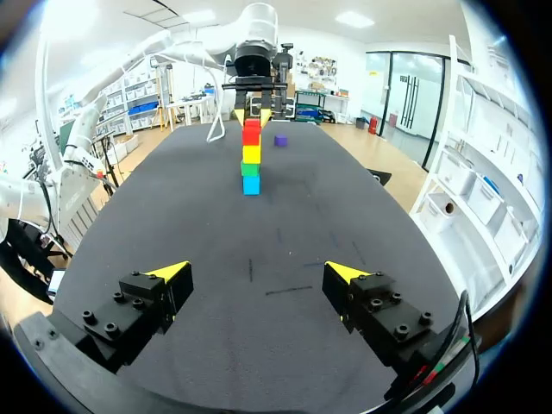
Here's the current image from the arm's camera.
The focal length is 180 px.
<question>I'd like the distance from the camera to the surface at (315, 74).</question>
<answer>374 cm from the camera.</answer>
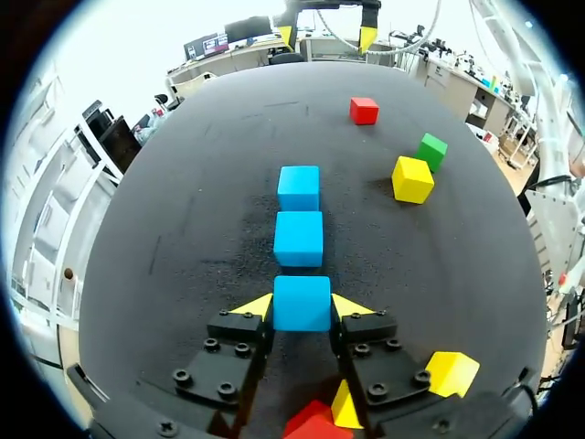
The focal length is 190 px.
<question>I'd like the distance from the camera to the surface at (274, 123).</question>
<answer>25 cm from the camera.</answer>
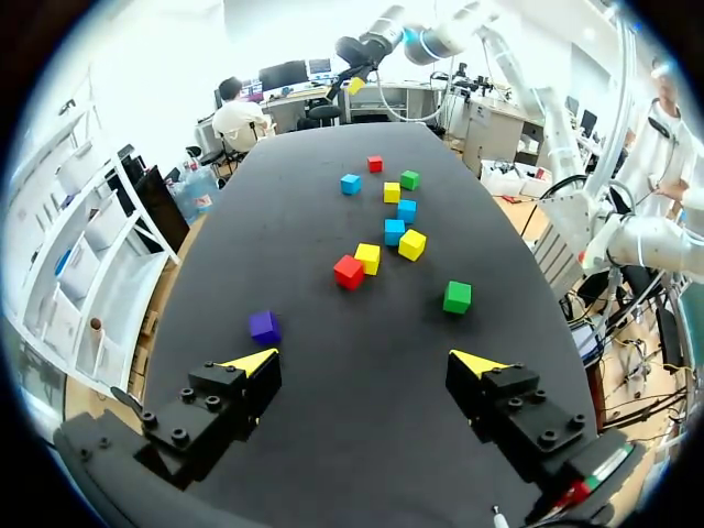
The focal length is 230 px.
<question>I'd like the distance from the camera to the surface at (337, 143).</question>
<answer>67 cm from the camera.</answer>
